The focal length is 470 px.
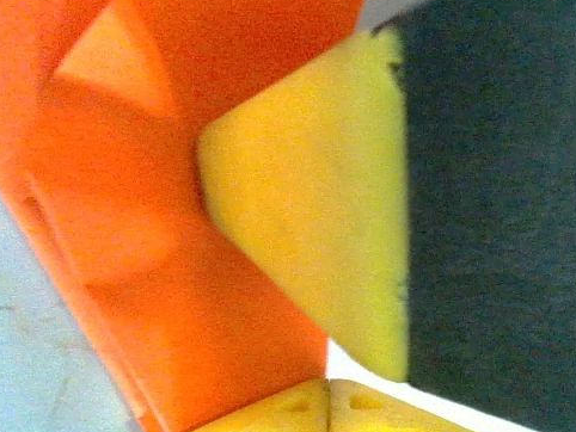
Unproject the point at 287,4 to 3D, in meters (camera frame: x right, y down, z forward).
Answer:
(0.000, -0.033, 0.073)

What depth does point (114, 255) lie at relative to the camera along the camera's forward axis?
0.063 meters

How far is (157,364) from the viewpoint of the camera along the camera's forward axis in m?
0.069

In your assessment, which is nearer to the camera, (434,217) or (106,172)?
(434,217)

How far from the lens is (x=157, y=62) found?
2.48 inches

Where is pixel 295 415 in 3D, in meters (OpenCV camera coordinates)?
(0.001, 0.032, 0.075)

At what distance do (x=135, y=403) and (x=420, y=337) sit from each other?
0.049 m

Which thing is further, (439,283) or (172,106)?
(172,106)

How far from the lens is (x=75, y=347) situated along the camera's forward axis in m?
0.069

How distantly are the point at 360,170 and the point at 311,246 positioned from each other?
0.011 meters

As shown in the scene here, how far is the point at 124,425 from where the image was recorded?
2.96 inches

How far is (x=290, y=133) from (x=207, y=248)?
0.099ft

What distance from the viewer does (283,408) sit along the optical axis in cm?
7.7

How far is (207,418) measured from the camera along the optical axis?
74 millimetres

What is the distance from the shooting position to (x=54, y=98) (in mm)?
57

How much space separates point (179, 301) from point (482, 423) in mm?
118

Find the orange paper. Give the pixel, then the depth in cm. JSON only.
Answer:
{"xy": [178, 183], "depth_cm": 6.7}
